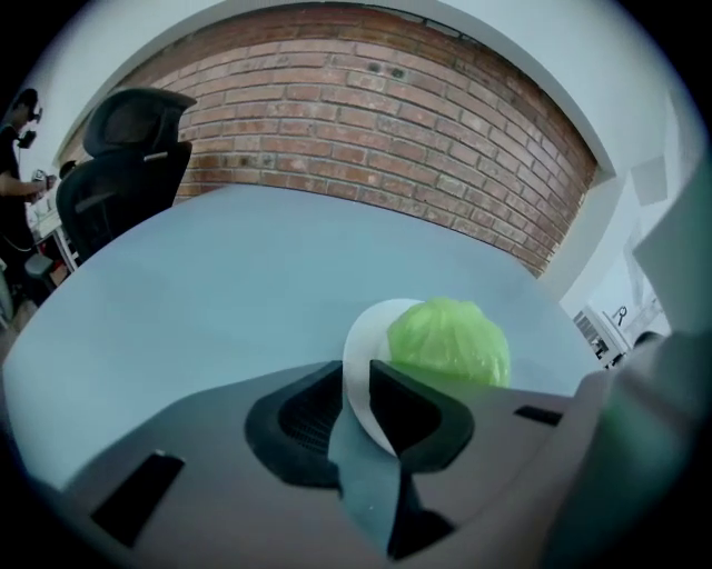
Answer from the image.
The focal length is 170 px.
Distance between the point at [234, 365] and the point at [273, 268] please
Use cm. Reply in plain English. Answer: The distance of the point at [234, 365] from the point at [273, 268] is about 12.6 centimetres.
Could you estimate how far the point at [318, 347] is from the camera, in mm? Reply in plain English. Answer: In camera coordinates, the point at [318, 347] has a depth of 140 millimetres.
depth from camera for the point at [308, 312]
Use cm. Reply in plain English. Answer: The depth of the point at [308, 312] is 16.5 centimetres.
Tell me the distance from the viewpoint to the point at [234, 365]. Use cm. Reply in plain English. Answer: From where the picture was taken, the point at [234, 365] is about 10.7 centimetres away.
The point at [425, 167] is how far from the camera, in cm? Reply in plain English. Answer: The range from the camera to the point at [425, 167] is 44.8 centimetres.
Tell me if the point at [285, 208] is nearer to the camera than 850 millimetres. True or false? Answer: True.
